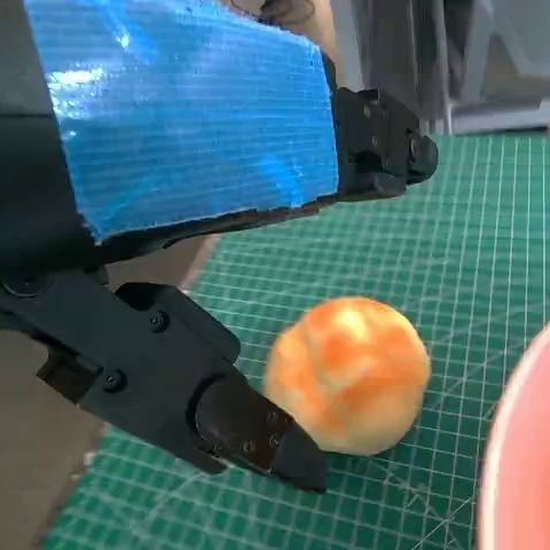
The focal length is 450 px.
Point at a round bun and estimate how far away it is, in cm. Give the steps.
Pixel: (345, 371)
Edge pixels: (299, 320), (410, 428)
Apparent size = √((410 − 299)² + (428 − 320)²) = 155 px
True size ≈ 6.8 cm
Distance = focal length × true size ÷ apparent size = 450 × 6.8 ÷ 155 = 19.7 cm
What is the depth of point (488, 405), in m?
0.217
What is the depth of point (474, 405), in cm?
21.8
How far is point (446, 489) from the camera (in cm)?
19.7
